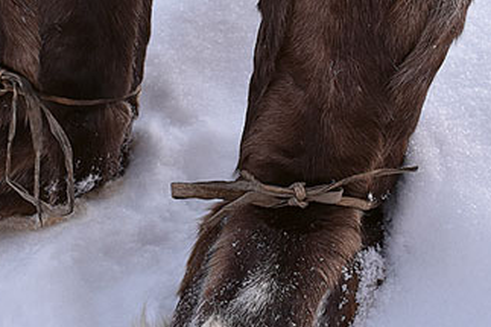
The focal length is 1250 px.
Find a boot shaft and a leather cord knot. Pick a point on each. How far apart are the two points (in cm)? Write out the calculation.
Boot shaft: at (345, 58), depth ~ 89.2 cm
Leather cord knot: at (281, 193), depth ~ 93.1 cm
Difference in the image plane ~ 10.7 cm
Depth difference = 93.1 - 89.2 = 3.9 cm
Distance = sqrt(difference in the image plane**2 + depth difference**2) = sqrt(10.7**2 + 3.9**2) = 11.4 cm
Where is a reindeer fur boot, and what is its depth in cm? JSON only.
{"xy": [303, 180], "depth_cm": 94.8}
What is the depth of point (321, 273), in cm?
91.2
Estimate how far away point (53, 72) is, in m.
1.01
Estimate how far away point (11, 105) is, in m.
1.03
